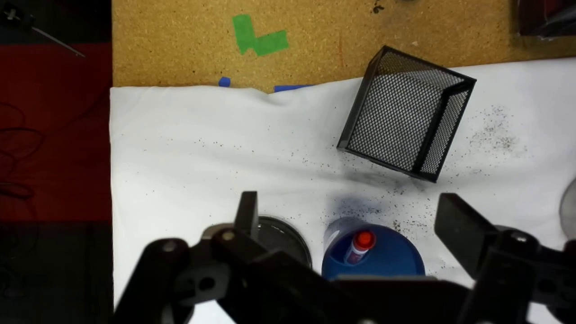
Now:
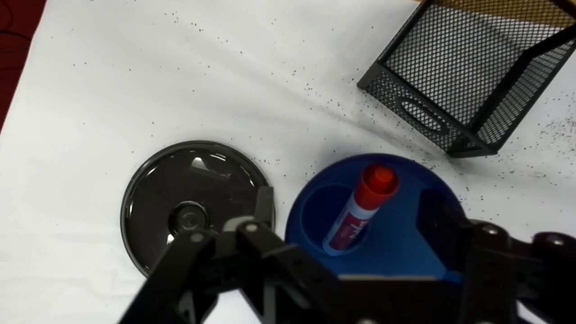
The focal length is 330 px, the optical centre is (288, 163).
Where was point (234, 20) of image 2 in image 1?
[241, 132]
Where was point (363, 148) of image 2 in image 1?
[353, 194]
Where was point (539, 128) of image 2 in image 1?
[468, 139]
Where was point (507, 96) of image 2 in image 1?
[438, 128]
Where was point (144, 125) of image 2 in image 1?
[205, 219]
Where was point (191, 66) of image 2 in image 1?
[223, 171]
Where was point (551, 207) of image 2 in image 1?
[490, 190]
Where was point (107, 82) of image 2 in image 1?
[172, 199]
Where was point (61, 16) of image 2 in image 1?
[127, 165]
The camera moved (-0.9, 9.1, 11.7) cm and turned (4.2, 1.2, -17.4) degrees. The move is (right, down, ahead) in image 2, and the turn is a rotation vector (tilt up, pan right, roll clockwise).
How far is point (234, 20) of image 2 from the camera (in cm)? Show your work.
Match in image 1: (241, 132)
Lens distortion: small
With the camera's turn undone = (241, 132) rotated by (-4.2, -1.2, 17.4) degrees = (242, 142)
Parallax in y = 142 - 20 = 122 px
Pixels from centre = 142 - 163 = -21 px
Depth = (focal length × move down - pixels from centre × move ahead) / parallax = (330 × 9.1 - (-21) × 11.7) / 122 = (3003 - (-245.7)) / 122 = 3248.7 / 122 = 26.6 cm
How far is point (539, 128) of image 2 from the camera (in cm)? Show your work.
Match in image 1: (468, 139)
Lens distortion: small
With the camera's turn undone = (468, 139) rotated by (-4.2, -1.2, 17.4) degrees = (455, 216)
Parallax in y = 216 - 128 = 88 px
Pixels from centre = 216 - 163 = 53 px
Depth = (focal length × move down - pixels from centre × move ahead) / parallax = (330 × 9.1 - 53 × 11.7) / 88 = (3003 - 620.1) / 88 = 2382.9 / 88 = 27.1 cm
